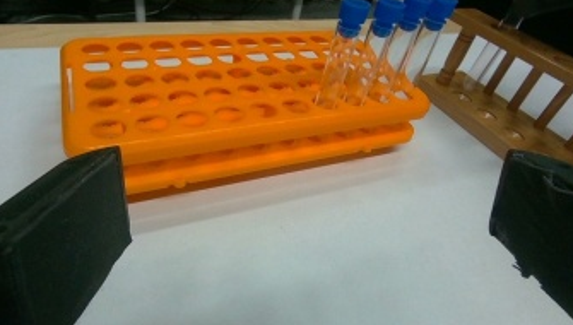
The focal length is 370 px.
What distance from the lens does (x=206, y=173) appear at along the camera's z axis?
0.224m

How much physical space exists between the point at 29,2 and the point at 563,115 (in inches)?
81.94

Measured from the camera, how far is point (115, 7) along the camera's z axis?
1824 mm

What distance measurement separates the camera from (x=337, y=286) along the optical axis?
20.5cm

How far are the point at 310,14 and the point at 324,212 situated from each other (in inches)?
85.47

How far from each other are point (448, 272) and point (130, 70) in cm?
23.5

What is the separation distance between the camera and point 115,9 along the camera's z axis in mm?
1803

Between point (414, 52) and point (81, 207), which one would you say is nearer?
point (81, 207)

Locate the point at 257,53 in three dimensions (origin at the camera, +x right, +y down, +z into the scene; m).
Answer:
(-0.023, -0.086, 0.290)

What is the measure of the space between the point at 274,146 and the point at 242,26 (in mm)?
297

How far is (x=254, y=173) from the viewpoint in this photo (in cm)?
25.7

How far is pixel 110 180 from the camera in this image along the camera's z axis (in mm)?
78

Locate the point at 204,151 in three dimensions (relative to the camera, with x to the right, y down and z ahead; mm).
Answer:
(-47, -6, 211)

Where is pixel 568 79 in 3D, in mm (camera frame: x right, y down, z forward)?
(203, -60, 270)

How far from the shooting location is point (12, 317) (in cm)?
5.6

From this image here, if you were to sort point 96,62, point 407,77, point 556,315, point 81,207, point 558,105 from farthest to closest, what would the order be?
point 558,105 > point 407,77 > point 96,62 > point 556,315 > point 81,207

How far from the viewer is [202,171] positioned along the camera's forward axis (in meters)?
0.223

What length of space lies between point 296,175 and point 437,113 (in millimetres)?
179

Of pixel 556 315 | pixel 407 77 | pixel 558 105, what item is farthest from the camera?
pixel 558 105

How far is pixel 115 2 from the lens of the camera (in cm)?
186.8

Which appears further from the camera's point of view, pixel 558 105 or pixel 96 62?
pixel 558 105

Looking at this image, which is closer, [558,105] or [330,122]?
[330,122]
